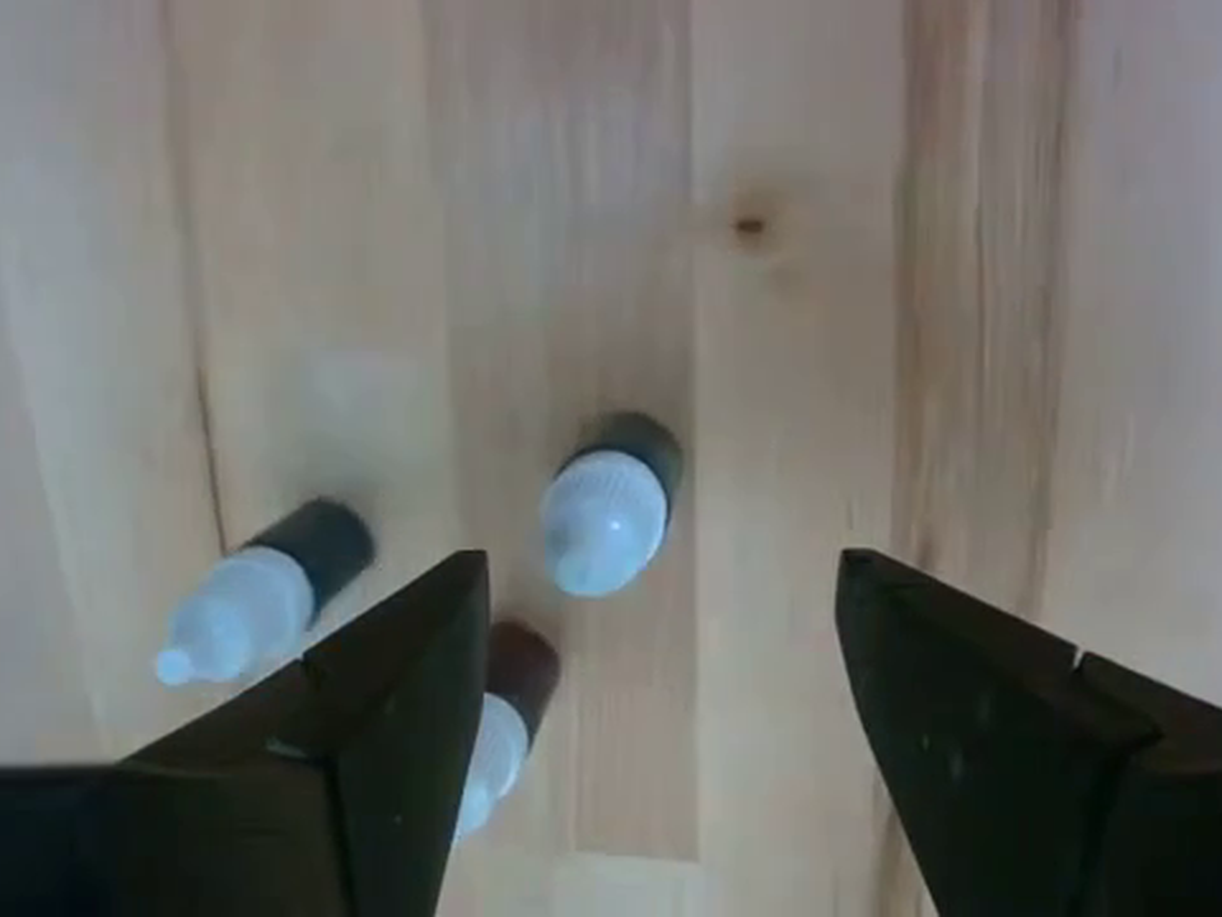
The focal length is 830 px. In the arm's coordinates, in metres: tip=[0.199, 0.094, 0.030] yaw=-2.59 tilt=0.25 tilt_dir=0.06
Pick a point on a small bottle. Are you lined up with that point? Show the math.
Small bottle: at (240, 622)
Going straight down, the gripper lands at: (710, 507)
Offset right in the image ≈ -0.065 m
Offset up in the image ≈ -0.010 m
Image right, in the arm's axes = (cos(yaw), sin(yaw)) = (cos(-2.59), sin(-2.59)) = (-0.852, -0.524)
Image up, in the arm's axes = (-sin(yaw), cos(yaw)) = (0.524, -0.852)
Move = offset right · image right + offset up · image up = -0.065 · (-0.852, -0.524) + (-0.010) · (0.524, -0.852) = (0.050, 0.043) m
Target = tip + move = (0.199, 0.094) + (0.050, 0.043) = (0.249, 0.137) m
Length of the move = √(0.050² + 0.043²) = 0.066 m
Lined up (within 0.02 m)? 0.066 ≥ 0.02, so no
